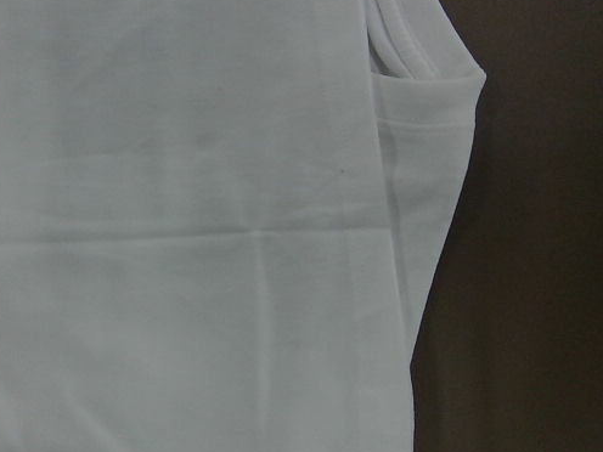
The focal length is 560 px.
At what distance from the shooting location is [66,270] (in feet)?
0.891

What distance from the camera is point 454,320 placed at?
257 millimetres

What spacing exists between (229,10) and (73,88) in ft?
0.283

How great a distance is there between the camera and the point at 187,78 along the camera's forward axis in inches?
10.60

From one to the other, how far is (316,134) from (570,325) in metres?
0.142

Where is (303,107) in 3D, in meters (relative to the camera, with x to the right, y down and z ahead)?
(0.001, -0.056, 0.263)

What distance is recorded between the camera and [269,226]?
0.263 meters

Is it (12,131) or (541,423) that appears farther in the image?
(12,131)

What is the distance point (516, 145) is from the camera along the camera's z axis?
25.7cm

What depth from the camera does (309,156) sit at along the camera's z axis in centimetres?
26.2

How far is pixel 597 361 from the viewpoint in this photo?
0.251 meters

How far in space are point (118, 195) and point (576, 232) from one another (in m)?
0.213

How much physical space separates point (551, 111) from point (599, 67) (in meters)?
0.030

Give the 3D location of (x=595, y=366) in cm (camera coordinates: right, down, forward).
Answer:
(12.9, 6.2, 25.1)

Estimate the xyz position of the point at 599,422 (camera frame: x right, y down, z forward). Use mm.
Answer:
(130, 86, 250)

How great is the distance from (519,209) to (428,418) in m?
0.103

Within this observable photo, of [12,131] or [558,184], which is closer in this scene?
[558,184]

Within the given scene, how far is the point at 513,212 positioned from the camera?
25.6 centimetres

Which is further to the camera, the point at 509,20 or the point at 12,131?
the point at 12,131

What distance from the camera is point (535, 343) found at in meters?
0.253

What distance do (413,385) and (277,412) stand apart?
6.3 centimetres
